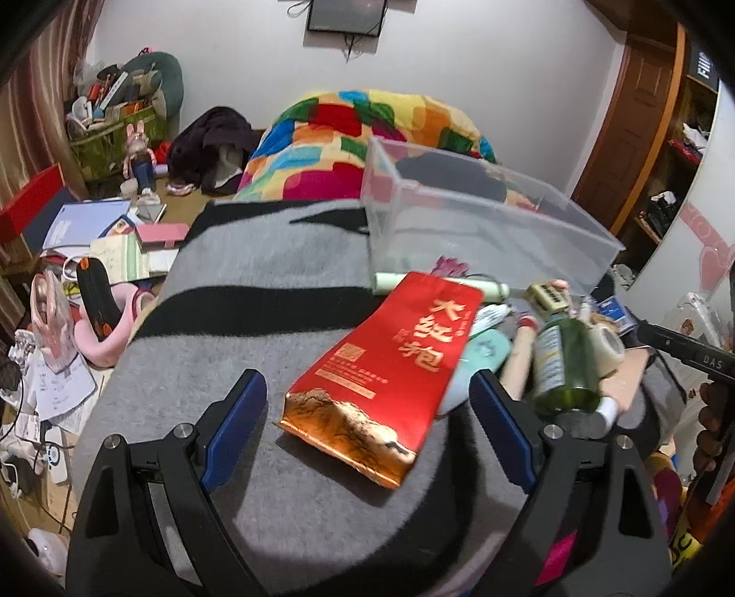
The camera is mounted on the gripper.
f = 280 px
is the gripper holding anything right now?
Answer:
No, the jaws are open with nothing gripped between them.
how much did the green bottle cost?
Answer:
Can't tell, the photo doesn't show what it cost.
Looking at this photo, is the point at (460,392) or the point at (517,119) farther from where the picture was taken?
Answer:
the point at (517,119)
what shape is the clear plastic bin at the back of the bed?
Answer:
It's a rectangular, open-topped box.
